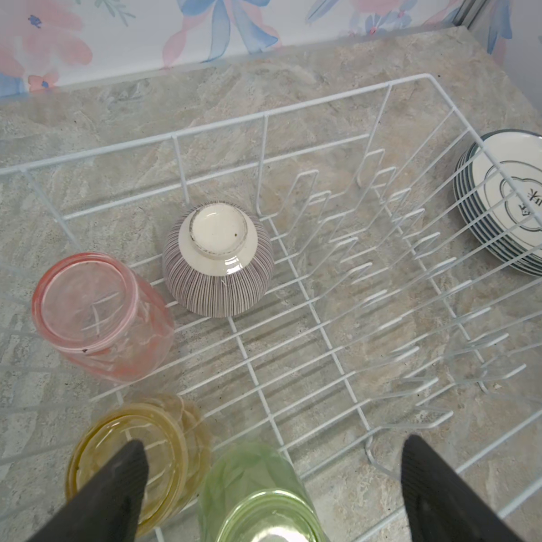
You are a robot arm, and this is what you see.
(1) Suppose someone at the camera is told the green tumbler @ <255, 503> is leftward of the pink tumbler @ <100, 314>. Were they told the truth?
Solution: No.
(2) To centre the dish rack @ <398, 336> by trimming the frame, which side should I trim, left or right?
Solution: Left.
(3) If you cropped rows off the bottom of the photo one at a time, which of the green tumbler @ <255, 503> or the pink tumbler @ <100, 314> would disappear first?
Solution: The green tumbler.
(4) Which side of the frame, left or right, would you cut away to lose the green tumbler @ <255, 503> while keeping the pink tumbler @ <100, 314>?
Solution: Right.
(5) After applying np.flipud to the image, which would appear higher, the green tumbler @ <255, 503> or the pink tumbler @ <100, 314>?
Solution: The green tumbler.
